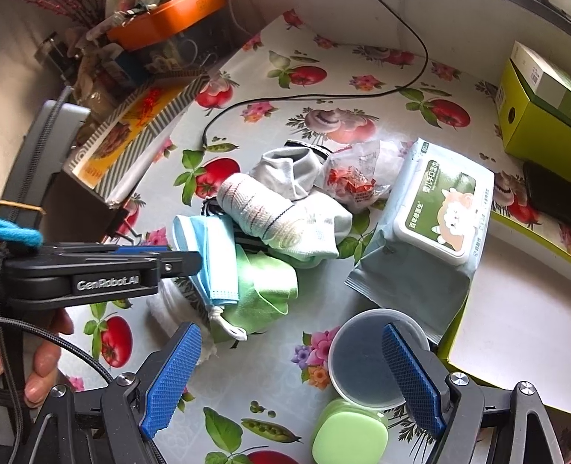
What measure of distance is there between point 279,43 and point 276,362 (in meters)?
0.528

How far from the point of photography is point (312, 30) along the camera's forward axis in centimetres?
43.8

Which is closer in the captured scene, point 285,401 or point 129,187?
point 285,401

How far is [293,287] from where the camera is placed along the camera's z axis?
0.649 feet

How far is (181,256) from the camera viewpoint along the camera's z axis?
0.177 metres

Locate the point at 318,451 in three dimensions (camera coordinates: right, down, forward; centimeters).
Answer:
(2.2, 14.3, 12.7)

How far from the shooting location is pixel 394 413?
0.567ft

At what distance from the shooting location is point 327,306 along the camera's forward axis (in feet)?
0.758

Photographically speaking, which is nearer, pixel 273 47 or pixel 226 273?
pixel 226 273

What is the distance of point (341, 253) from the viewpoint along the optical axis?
0.824 ft

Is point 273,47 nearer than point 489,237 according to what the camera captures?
No

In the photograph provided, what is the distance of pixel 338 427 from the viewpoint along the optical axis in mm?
133

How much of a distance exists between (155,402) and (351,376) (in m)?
0.127

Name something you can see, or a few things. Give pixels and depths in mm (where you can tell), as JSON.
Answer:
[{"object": "green cloth", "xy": [264, 291], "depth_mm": 196}, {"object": "wipes pack", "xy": [435, 218], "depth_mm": 176}, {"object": "light blue face mask", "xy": [216, 257], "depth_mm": 210}, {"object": "round lidded tub", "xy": [367, 360], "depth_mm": 153}, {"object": "candy bag", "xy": [354, 175], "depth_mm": 249}, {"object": "white-lined box lid", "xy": [537, 326]}]

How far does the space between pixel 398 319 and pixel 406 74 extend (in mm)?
423

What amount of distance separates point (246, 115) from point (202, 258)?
0.913ft

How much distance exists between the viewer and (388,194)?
0.881 ft

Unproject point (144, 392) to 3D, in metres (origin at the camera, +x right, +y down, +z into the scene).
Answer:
(-0.047, 0.052, 0.065)
